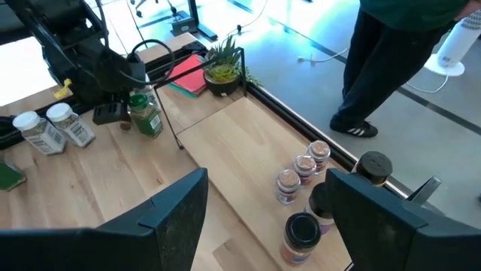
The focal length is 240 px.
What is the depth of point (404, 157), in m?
1.448
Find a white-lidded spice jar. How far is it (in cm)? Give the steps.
Position in the image: (65, 120)
Edge pixels: (53, 106), (88, 143)
Apparent size = √((88 - 53)² + (143 - 106)²) = 51 px
Physical size ≈ 11.0 cm
Distance = focal length × physical size / apparent size = 240 × 11.0 / 51 = 51.8 cm
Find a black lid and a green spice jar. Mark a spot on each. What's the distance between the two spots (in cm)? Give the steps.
Black lid: at (303, 229), depth ≈ 30.0 cm
Green spice jar: at (144, 114), depth ≈ 53.8 cm
Gap in the image plane ≈ 33.8 cm
Depth gap = 53.8 - 30.0 = 23.8 cm
Total distance = √(gap in the image plane² + depth gap²) = √(33.8² + 23.8²) = 41.3 cm
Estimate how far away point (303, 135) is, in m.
0.582
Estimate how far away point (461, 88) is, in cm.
182.0
